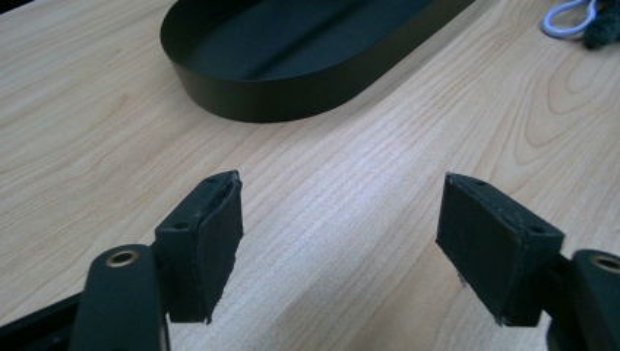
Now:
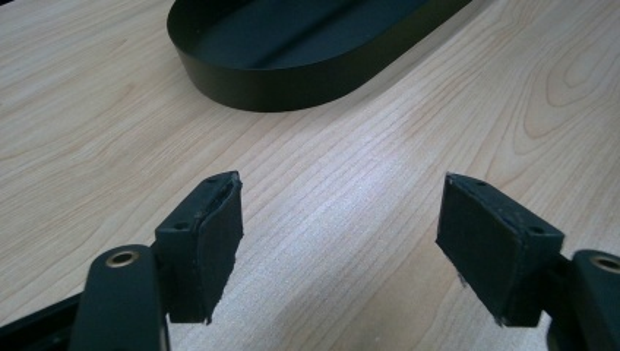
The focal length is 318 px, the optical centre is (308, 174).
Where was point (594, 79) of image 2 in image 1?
[596, 85]
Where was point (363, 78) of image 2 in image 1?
[360, 86]
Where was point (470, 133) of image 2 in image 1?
[470, 143]
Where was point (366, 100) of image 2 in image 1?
[363, 109]
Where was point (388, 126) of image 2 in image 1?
[386, 136]
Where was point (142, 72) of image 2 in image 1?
[136, 83]
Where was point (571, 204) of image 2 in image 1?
[575, 216]
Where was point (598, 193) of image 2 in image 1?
[604, 205]
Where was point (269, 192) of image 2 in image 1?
[265, 206]
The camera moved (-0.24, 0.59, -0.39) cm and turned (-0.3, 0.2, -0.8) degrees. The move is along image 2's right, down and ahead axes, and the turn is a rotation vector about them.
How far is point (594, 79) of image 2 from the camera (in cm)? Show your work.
Same point in image 1: (596, 85)
Lens distortion: small
With the camera's turn undone = (596, 85) rotated by (0.3, -0.2, 0.8) degrees = (596, 88)
Shift in y = 88 - 79 = 9 px, too small to triangulate
Estimated depth ≈ 18.3 cm
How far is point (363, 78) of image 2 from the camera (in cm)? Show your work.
Same point in image 1: (360, 86)
Lens distortion: small
With the camera's turn undone = (360, 86) rotated by (0.3, -0.2, 0.8) degrees = (360, 85)
Shift in y = 85 - 78 = 7 px, too small to triangulate
Estimated depth ≈ 19.6 cm
